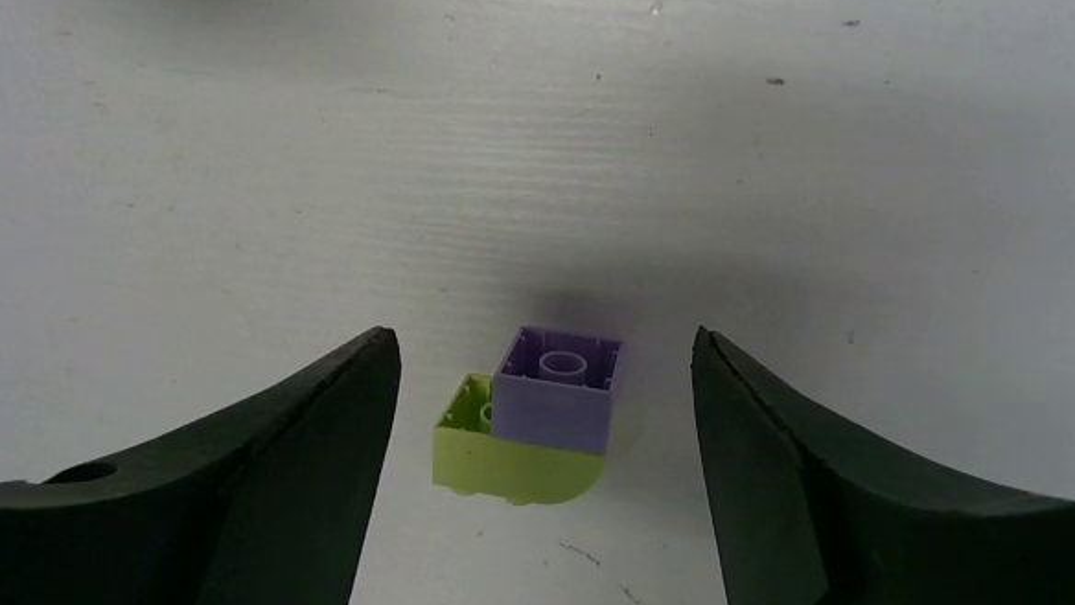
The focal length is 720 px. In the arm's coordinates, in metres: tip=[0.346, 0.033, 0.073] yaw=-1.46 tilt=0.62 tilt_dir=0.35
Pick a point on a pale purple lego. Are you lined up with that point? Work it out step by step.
Pale purple lego: at (556, 376)
Going straight down, the gripper lands at: (587, 266)
Gap right in the picture ~ -0.005 m
Gap up in the picture ~ -0.024 m
Picture right, in the arm's axes = (cos(yaw), sin(yaw)) = (cos(-1.46), sin(-1.46)) = (0.111, -0.994)
Picture up, in the arm's axes = (-sin(yaw), cos(yaw)) = (0.994, 0.111)
Move = gap right * picture right + gap up * picture up = -0.005 * (0.111, -0.994) + (-0.024) * (0.994, 0.111) = (-0.024, 0.002) m
Target = tip + move = (0.346, 0.033) + (-0.024, 0.002) = (0.322, 0.035) m
Distance to move = sqrt((-0.024)**2 + 0.002**2) = 0.024 m
Lined up (within 0.02 m)? 0.024 >= 0.02, so no
